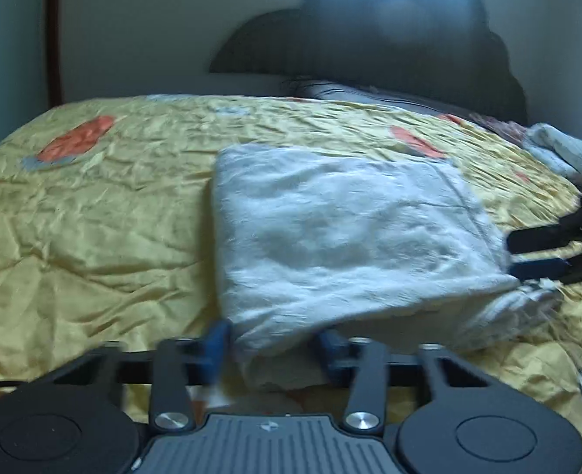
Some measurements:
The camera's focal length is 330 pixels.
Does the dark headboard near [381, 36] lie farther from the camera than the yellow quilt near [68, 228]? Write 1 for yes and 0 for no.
1

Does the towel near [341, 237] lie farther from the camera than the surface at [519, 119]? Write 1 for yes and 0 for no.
0

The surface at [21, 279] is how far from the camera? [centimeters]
16.7 cm

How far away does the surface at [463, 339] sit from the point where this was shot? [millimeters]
175 mm

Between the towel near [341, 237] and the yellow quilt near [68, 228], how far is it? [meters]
0.216 m

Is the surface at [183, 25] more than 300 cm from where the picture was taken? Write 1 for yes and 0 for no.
0

